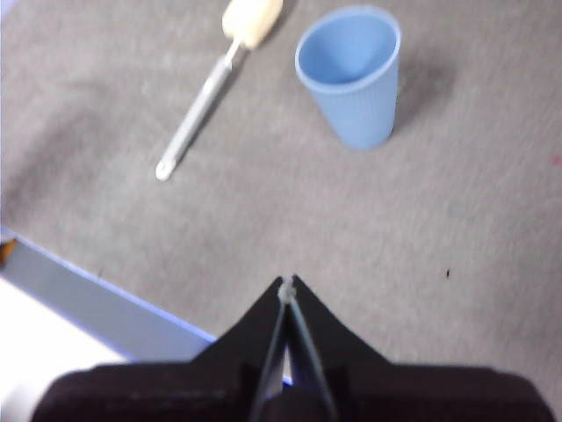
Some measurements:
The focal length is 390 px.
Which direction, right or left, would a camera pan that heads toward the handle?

Left

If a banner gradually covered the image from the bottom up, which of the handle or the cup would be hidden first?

The handle

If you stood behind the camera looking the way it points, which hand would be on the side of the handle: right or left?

Left

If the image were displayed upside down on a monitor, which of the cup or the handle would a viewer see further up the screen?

The handle

